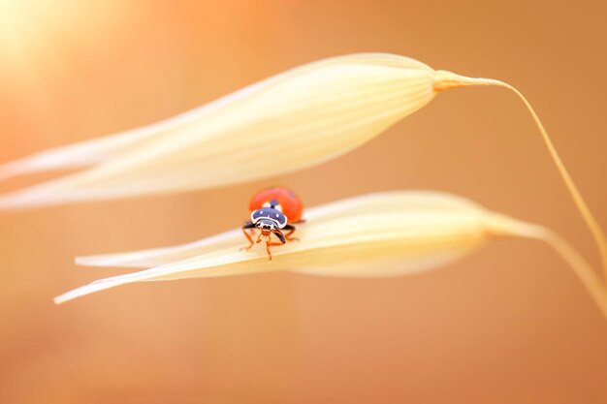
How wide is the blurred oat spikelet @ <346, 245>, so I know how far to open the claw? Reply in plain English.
The real width of the blurred oat spikelet @ <346, 245> is roughly 4 mm.

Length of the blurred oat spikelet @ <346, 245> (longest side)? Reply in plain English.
The longest visible dimension of the blurred oat spikelet @ <346, 245> is 26 mm.

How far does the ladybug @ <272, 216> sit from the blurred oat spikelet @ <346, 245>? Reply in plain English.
The blurred oat spikelet @ <346, 245> and the ladybug @ <272, 216> sit about 7 mm from each other.

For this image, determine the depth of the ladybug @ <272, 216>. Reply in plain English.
In camera coordinates, the ladybug @ <272, 216> has a depth of 54 mm.

